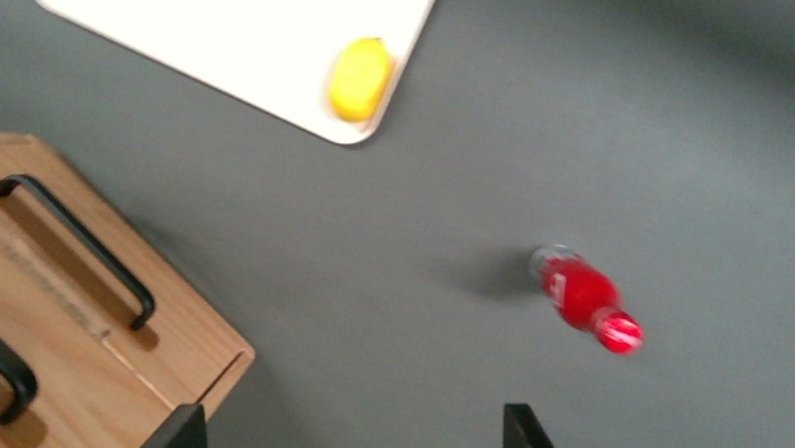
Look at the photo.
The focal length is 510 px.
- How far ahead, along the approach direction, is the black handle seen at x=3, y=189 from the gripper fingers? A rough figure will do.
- About 28 cm.
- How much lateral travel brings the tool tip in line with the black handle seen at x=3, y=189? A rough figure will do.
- Left 31 cm.
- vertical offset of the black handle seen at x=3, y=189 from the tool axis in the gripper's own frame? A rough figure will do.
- Up 6 cm.
